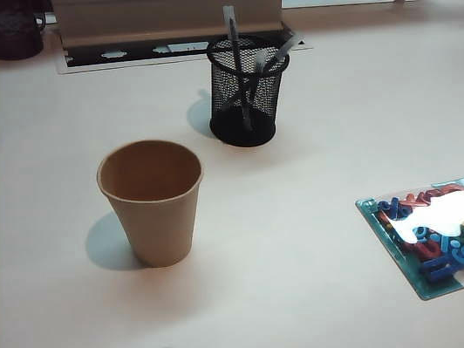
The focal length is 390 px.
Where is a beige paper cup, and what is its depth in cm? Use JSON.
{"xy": [149, 179], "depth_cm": 34.6}
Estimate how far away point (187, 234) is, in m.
0.34
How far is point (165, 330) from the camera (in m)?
0.31
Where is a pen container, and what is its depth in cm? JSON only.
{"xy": [255, 95], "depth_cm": 43.3}
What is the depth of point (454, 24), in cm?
82.9
